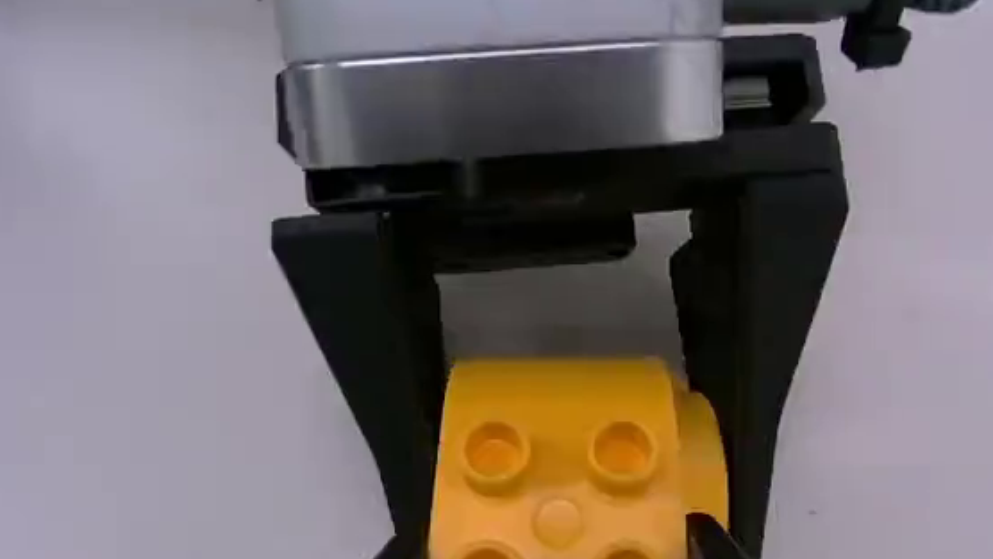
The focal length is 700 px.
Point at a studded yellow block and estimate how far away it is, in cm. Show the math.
Pixel: (577, 463)
Endpoints: (432, 530), (684, 555)
Size in pixels = √((684 - 432)² + (555 - 530)²) = 253 px
Actual size ≈ 3.0 cm
Depth = focal length × actual size / size in pixels = 700 × 3.0 / 253 = 8.3 cm
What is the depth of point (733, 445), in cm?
13.4
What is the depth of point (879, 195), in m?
0.225
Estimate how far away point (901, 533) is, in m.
0.160
